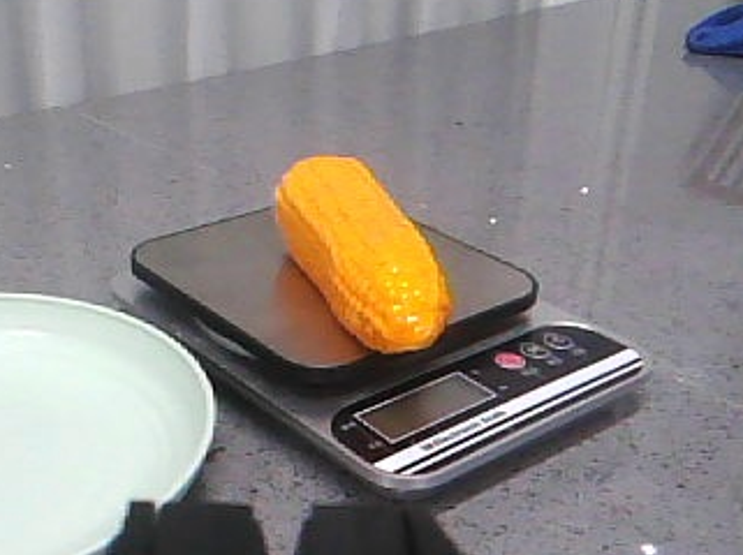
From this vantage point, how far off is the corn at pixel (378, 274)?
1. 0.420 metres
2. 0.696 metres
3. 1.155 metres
1. 0.420 metres
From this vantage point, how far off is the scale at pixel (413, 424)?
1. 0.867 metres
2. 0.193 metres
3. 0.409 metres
3. 0.409 metres
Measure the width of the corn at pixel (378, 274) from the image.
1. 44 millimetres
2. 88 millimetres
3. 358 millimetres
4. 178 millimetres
1. 44 millimetres
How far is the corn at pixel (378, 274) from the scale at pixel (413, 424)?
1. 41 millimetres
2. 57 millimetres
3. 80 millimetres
2. 57 millimetres
